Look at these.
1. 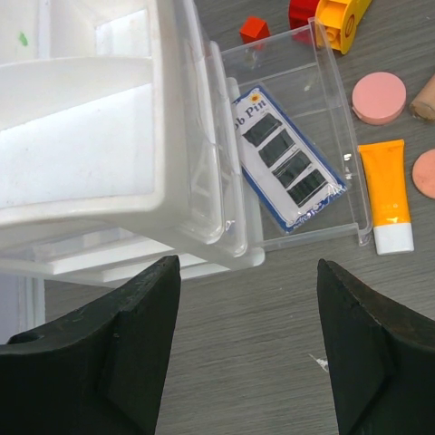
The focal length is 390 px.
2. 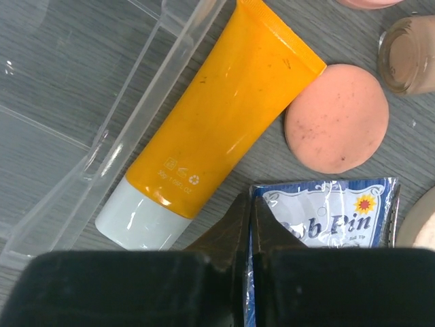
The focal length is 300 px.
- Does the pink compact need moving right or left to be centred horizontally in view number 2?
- Left.
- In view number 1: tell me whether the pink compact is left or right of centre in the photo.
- Right.
